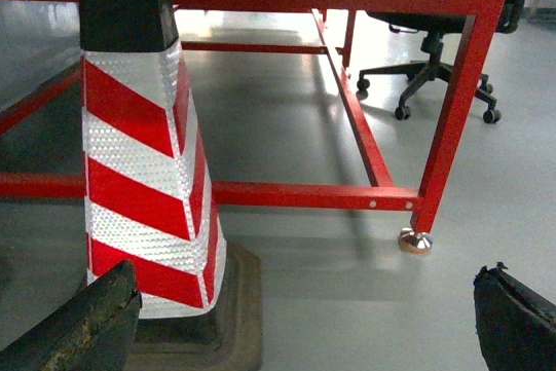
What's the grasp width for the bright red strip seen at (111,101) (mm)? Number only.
52
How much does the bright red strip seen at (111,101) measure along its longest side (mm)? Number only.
121
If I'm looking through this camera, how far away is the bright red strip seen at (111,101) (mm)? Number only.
507
